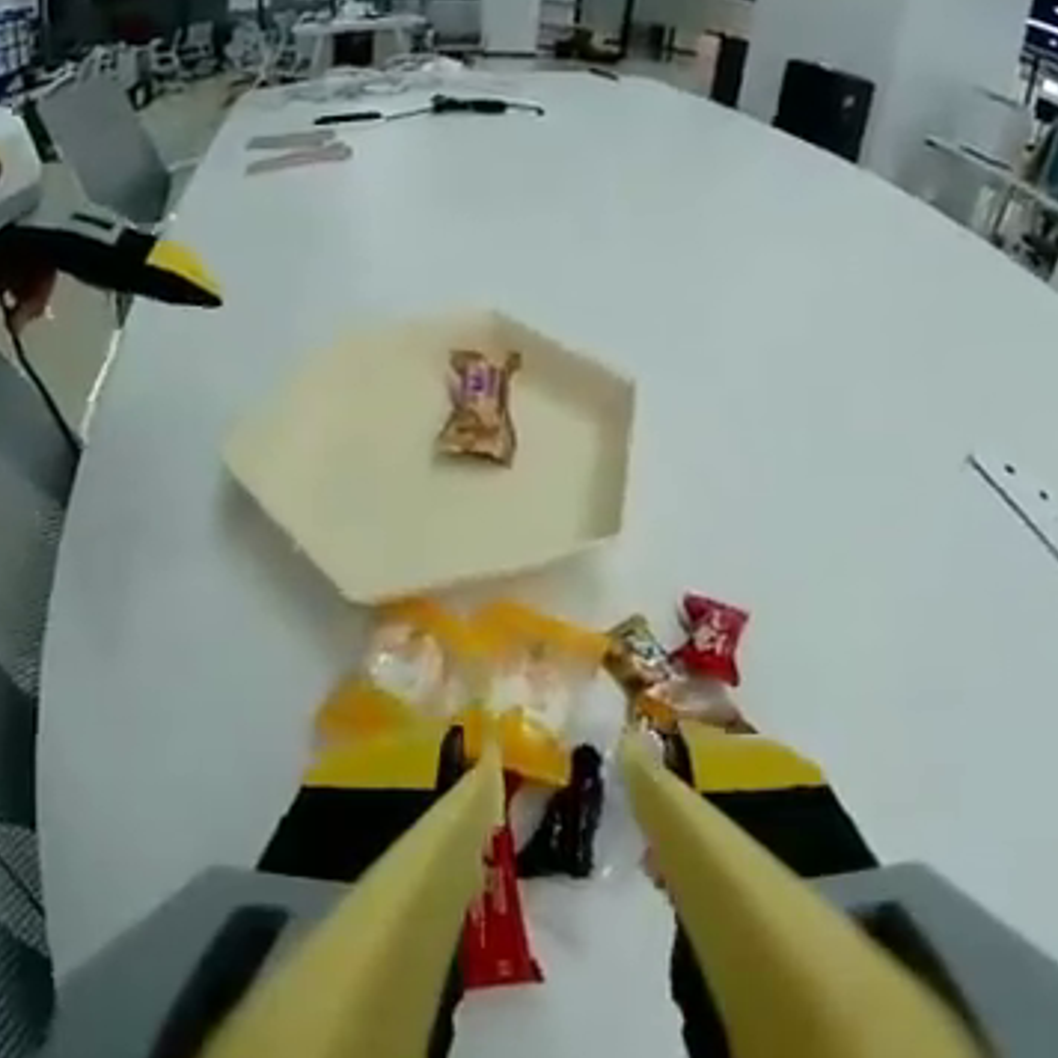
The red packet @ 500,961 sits 5.9 inches from the camera.
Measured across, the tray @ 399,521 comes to 8.1 inches.
